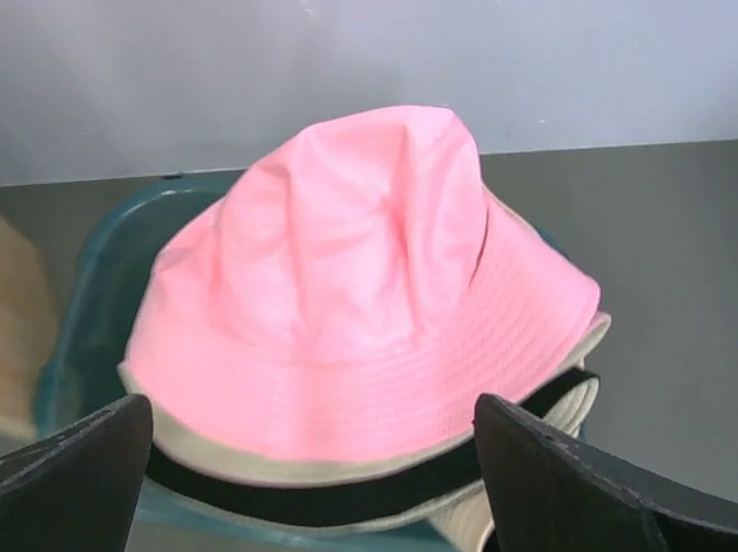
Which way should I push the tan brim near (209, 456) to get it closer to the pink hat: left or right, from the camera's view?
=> right
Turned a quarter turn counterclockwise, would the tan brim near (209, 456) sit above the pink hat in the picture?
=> no
